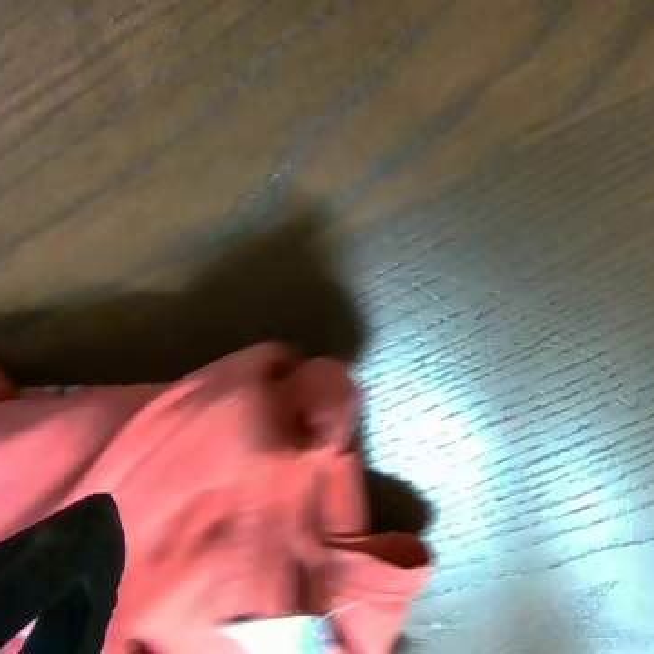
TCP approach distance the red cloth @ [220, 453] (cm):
8.7
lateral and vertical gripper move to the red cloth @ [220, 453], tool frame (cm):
left by 6.2 and down by 4.9
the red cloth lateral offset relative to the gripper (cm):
left by 6.2
